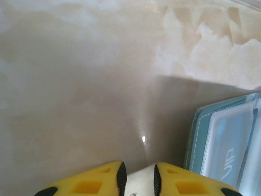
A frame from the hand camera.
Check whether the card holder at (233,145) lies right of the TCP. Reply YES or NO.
YES

